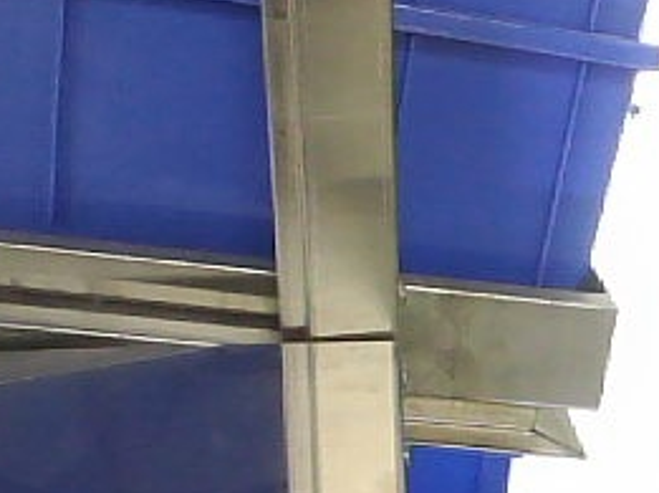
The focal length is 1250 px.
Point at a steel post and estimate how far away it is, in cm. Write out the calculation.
Position in the image: (324, 46)
Opposite edges: (275, 208), (396, 205)
Size in pixels = √((396 - 275)² + (208 - 205)²) = 121 px
Actual size ≈ 6.2 cm
Distance from the camera = focal length × actual size / size in pixels = 1250 × 6.2 / 121 = 64.0 cm
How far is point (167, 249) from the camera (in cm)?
71.9
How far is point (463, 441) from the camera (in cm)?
77.2
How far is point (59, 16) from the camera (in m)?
0.685
